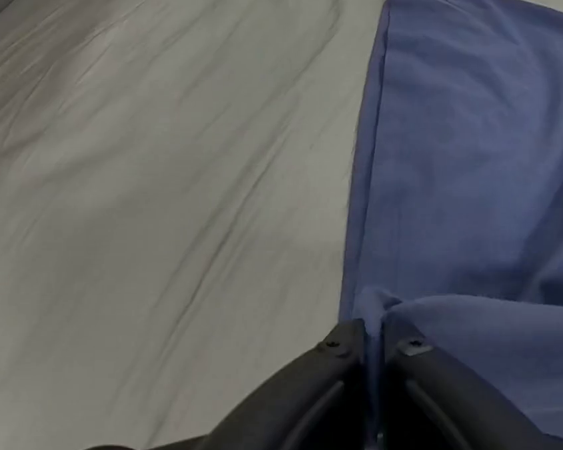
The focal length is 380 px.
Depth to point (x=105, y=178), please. Approximately 233 mm
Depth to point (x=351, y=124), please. Approximately 235 mm
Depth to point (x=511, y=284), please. Approximately 180 mm
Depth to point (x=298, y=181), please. Approximately 220 mm
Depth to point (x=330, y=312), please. Approximately 187 mm
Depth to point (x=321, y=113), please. Approximately 241 mm
